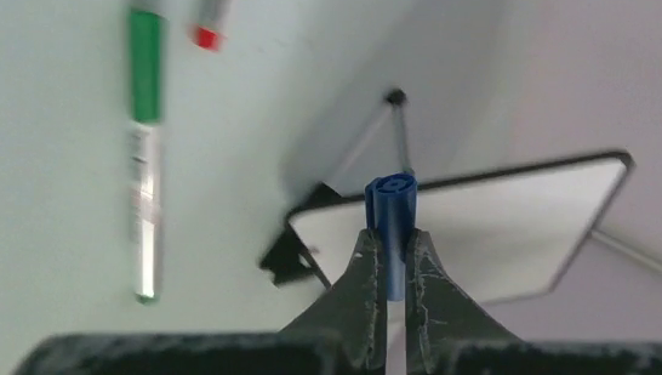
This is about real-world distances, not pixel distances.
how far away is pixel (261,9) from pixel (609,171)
21.4 cm
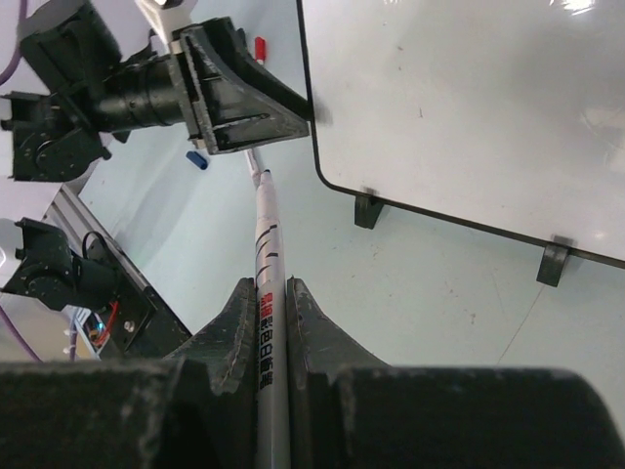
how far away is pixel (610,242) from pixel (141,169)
58.7 cm
